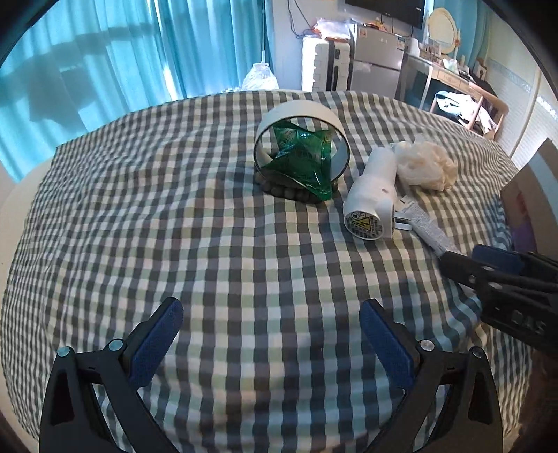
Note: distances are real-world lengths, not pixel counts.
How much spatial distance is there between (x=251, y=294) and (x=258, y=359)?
0.153 ft

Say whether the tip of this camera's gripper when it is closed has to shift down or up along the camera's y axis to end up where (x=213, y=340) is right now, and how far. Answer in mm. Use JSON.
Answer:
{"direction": "down", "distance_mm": 35}

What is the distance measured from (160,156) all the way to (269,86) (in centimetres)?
123.2

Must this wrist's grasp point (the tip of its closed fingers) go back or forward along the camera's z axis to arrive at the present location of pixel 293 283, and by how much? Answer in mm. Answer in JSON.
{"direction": "forward", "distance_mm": 20}

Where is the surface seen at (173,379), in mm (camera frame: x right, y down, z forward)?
(-68, 99, 116)

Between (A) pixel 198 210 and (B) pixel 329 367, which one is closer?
(B) pixel 329 367

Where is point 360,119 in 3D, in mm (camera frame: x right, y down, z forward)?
(116, -155, 231)

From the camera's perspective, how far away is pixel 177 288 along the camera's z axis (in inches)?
6.03

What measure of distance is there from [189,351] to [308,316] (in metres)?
0.087

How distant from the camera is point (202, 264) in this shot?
16.3 centimetres

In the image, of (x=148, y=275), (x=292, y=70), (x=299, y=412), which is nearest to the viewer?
(x=299, y=412)

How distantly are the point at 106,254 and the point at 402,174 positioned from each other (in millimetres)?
305

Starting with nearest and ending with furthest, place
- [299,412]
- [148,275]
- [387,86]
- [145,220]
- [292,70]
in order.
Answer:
[299,412], [148,275], [145,220], [387,86], [292,70]

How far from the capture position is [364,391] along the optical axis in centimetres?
10.9

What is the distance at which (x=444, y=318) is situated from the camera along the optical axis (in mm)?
126

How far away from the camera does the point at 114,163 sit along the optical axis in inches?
8.81

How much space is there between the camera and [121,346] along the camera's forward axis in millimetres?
61

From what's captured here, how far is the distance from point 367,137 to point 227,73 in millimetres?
1823

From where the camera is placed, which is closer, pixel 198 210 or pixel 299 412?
pixel 299 412

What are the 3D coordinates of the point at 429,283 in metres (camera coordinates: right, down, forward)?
(0.134, 0.038, 0.141)

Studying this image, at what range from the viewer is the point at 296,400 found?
11.1 centimetres

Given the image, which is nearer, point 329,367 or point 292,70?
point 329,367

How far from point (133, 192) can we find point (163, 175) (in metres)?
0.042

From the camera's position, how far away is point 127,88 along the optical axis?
0.917m

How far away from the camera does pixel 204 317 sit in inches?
5.53

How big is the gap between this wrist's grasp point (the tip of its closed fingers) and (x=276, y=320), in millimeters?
21

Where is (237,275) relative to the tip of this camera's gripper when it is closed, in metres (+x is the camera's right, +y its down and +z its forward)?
(-0.024, -0.008, 0.027)
